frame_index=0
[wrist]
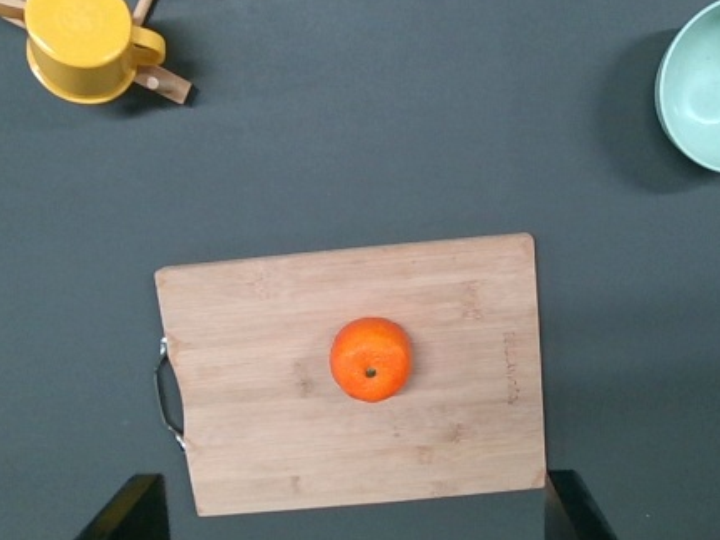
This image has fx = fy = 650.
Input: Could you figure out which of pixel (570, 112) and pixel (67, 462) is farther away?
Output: pixel (67, 462)
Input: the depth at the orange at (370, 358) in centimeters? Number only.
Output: 51.8
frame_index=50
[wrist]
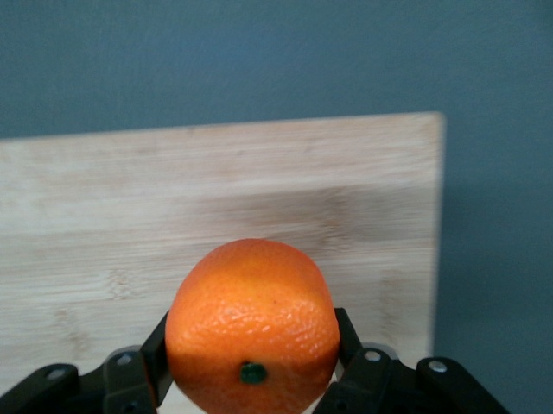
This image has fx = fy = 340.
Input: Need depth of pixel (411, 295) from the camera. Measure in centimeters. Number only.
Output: 19.3
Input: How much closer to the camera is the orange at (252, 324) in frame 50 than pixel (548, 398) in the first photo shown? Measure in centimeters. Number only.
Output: 47.4
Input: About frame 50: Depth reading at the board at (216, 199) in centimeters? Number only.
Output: 17.5
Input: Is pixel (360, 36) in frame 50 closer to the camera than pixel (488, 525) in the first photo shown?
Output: Yes.
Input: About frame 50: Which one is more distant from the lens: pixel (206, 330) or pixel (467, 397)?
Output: pixel (206, 330)
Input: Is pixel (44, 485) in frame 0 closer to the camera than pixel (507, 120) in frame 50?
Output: No.
